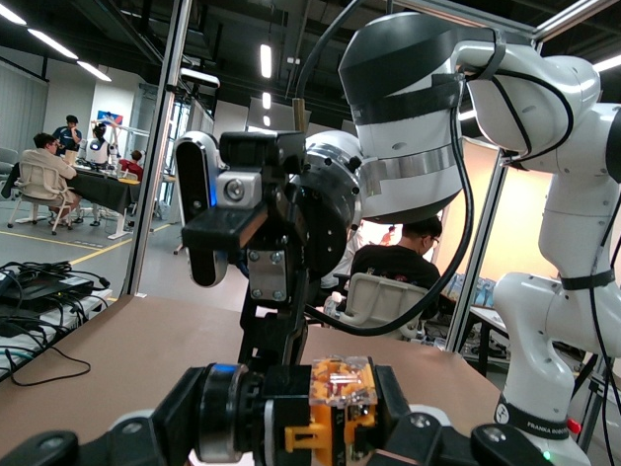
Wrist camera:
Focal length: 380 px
Relative to the camera, is point (512, 365) nearer than point (249, 330)? (yes/no) no
What's the length of the vector from point (171, 314) to point (512, 365) in cm? Roughly is fine. 99
Compared with point (101, 425), is point (171, 314) closer to the camera? (yes/no) no
is point (21, 378) behind point (453, 381) depth-wise
(yes/no) no
For this image, determine the depth of point (395, 86). (Unit: cm) Roughly is fine. 32
How far is point (395, 86) located from point (249, 330) in cm? Roughly is fine. 23
